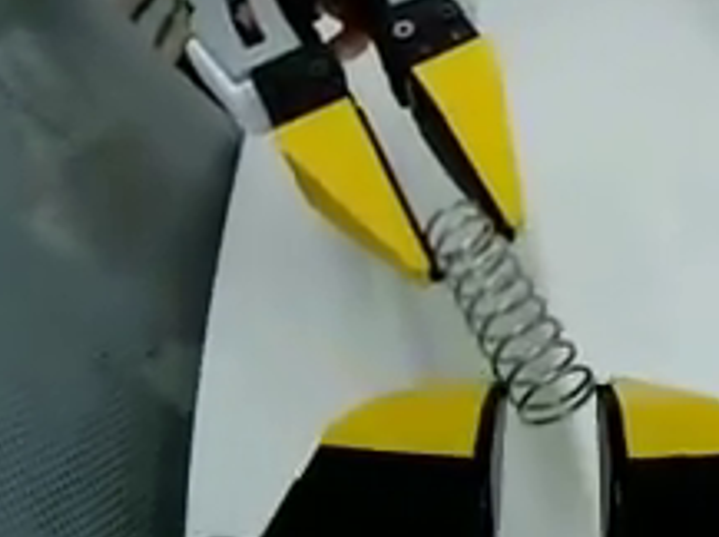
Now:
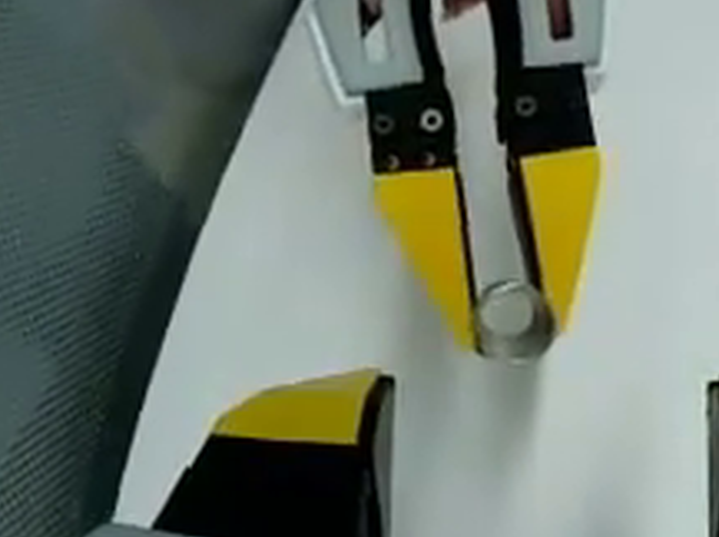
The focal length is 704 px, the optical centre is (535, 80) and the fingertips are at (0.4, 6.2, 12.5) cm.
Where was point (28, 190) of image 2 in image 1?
[21, 393]
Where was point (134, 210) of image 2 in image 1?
[130, 413]
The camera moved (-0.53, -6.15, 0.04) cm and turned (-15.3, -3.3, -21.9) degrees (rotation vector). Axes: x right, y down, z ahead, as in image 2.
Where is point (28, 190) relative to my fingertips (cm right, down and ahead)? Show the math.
Match in image 1: (21, 393)
Lens distortion: large, but it has little effect on this depth
Corrected for the turn = (21, 393) rotated by (15.3, 3.3, 21.9) degrees = (61, 0)
Disparity in y = 0 - 190 = -190 px
Pixels from centre = 0 - 80 = -80 px
Depth = (focal length · move down - pixels from centre · move ahead) / disparity = (704 · (-6.15) - (-80) · 0.04) / (-190) = (-4329.6 - (-3.2)) / (-190) = -4326.4 / (-190) = 22.8 cm
Right of the camera ≈ -20.5 cm
Down from the camera ≈ 4.4 cm
Offset = (right, down, depth) - fingertips = (-20.5, 4.4, 22.8) - (0.4, 6.2, 12.5) = (-20.9, -1.8, 10.3) cm
Between the fingers? no
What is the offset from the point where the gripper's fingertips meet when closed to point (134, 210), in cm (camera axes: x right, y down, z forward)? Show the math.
Match in image 1: (130, 413)
Lens distortion: large, but it has little effect on this depth
Corrected for the turn = (130, 413) rotated by (15.3, 3.3, 21.9) degrees = (150, 54)
Disparity in y = 54 - 210 = -156 px
Pixels from centre = 54 - 80 = -26 px
Depth = (focal length · move down - pixels from centre · move ahead) / disparity = (704 · (-6.15) - (-26) · 0.04) / (-156) = (-4329.6 - (-1.04)) / (-156) = -4328.56 / (-156) = 27.7 cm
Right of the camera ≈ -18.1 cm
Down from the camera ≈ 5.9 cm
Offset = (right, down, depth) - fingertips = (-18.1, 5.9, 27.7) - (0.4, 6.2, 12.5) = (-18.5, -0.3, 15.2) cm
Between the fingers? no
